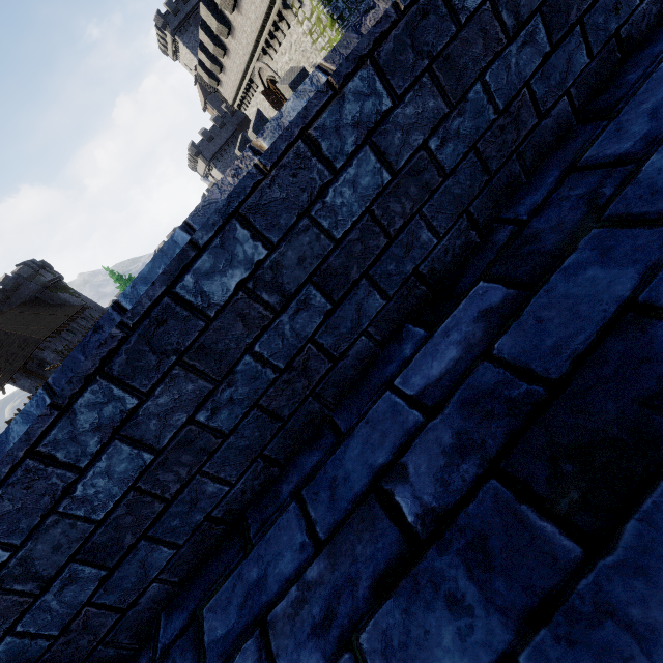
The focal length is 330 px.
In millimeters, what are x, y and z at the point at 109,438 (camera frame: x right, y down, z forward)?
(-849, 410, 1267)

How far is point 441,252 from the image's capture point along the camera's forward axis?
159 centimetres

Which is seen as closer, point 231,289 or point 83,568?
point 231,289

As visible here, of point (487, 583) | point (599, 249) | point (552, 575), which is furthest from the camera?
point (599, 249)

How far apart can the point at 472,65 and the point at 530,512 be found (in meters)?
1.64

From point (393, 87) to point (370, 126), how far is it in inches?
6.6

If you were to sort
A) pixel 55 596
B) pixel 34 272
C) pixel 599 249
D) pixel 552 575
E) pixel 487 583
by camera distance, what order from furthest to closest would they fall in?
pixel 34 272
pixel 55 596
pixel 599 249
pixel 487 583
pixel 552 575

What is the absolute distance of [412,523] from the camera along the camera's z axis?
105 centimetres

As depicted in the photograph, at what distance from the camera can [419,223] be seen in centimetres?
149

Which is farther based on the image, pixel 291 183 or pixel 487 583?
pixel 291 183

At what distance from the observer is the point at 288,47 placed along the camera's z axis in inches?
729

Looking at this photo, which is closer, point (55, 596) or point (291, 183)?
point (291, 183)

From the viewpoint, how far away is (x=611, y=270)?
1072 mm

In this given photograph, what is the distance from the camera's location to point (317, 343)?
1481 millimetres

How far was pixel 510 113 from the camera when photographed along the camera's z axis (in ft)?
4.91

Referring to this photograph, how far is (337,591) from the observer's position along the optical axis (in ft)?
3.60

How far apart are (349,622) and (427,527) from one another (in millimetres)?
373

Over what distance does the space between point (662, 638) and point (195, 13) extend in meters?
80.0

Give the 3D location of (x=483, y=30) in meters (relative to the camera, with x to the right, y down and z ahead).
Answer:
(0.61, -1.21, 1.33)

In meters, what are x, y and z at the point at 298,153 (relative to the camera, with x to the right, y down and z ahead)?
(-0.12, -0.65, 1.21)

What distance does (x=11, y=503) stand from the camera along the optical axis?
1.21m

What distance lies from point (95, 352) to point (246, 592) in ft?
3.61

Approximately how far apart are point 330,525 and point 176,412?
2.45 ft
